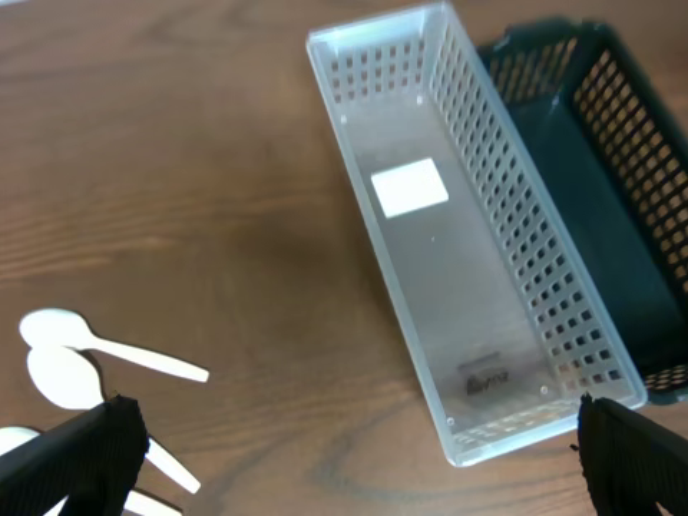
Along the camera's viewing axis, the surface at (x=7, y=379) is 37.5 cm out.
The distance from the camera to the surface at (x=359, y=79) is 42.8 cm.
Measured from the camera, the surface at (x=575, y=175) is 41.7 cm away.
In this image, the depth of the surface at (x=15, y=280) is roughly 40.6 cm.
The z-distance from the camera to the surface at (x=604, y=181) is 41.2 cm.
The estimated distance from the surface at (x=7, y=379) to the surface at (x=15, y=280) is 8.5 cm.
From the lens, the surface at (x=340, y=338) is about 37.8 cm away.
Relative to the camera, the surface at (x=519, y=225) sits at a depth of 35.5 cm.
